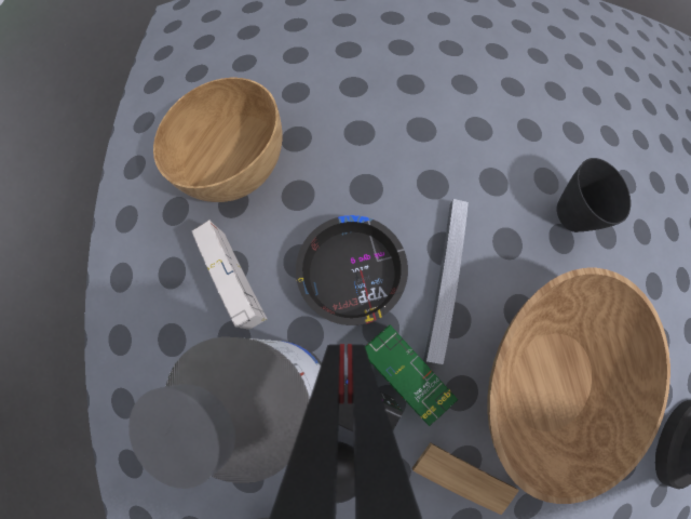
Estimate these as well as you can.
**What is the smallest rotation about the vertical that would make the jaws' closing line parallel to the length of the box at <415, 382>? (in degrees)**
49°

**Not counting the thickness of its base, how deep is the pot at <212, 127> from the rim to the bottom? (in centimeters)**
4.2 cm

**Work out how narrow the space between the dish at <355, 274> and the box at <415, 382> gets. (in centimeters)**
0.7 cm

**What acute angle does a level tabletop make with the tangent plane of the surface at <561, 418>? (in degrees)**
0°

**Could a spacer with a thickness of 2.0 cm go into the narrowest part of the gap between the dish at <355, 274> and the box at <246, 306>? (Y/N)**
Y

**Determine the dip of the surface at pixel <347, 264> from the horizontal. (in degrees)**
0°

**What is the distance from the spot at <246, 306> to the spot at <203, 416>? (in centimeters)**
13.7 cm

